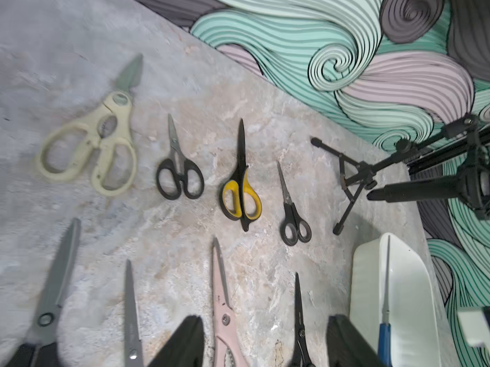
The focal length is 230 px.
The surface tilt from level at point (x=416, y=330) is 81°.
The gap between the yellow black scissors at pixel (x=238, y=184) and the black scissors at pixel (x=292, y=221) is 4.9 cm.
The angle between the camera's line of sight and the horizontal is 52°.
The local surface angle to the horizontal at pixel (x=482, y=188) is 37°.
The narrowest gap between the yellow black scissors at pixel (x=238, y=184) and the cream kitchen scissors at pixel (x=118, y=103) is 10.8 cm.
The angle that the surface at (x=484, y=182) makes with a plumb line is 52°.
